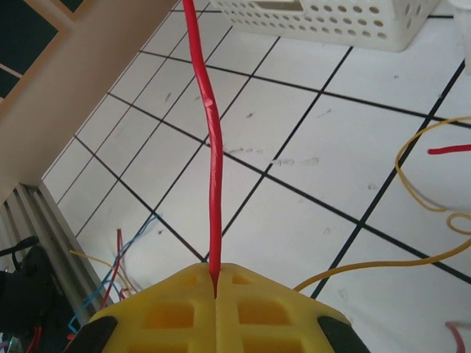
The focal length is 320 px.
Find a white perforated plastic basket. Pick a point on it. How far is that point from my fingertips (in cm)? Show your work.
Where the fingertips would meet: pixel (216, 282), depth ~ 9.3 cm
White perforated plastic basket: pixel (377, 11), depth ~ 26.3 cm
Ahead = object depth - fingertip depth = 26.3 - 9.3 = 17.0 cm
Right of the fingertips ~ 13.6 cm
Down from the fingertips ~ -16.0 cm
Total distance = sqrt(ahead**2 + right**2 + down**2) = sqrt(17.0**2 + 13.6**2 + (-16.0)**2) = 27.0 cm
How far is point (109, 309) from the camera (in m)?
0.068
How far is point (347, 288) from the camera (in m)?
0.223
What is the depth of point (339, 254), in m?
0.237
